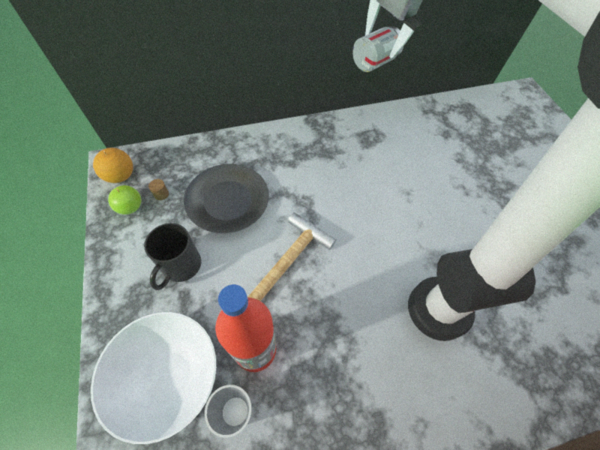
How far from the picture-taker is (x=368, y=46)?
70.5cm

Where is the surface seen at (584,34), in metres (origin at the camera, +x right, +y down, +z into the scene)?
(0.248, -0.166, 0.293)

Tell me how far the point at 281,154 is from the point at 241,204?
0.18 m

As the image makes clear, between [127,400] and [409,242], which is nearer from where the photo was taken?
[127,400]

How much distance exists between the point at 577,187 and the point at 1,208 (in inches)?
81.44

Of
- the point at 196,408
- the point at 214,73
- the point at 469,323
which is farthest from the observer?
the point at 214,73

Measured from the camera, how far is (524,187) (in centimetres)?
36.8

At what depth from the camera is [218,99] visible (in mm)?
953

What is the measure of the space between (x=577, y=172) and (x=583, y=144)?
2.7cm

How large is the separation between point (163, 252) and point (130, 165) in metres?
0.24

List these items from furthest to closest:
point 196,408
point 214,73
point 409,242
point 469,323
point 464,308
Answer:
point 214,73, point 409,242, point 469,323, point 196,408, point 464,308

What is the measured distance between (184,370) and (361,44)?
73.1 cm

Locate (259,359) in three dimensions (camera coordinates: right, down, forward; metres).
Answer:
(-0.060, 0.198, 0.497)

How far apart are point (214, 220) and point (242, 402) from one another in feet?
1.19

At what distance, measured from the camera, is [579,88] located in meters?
2.15

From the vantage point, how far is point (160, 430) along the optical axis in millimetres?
517

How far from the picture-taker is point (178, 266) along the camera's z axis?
61.6cm

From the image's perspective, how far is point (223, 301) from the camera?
351mm

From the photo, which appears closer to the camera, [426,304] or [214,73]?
[426,304]

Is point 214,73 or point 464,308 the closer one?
point 464,308

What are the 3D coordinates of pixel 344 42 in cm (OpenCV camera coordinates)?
(12.0, -49.2, 90.8)

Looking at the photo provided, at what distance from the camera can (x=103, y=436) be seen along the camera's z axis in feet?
1.77

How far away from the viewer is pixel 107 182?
788 millimetres
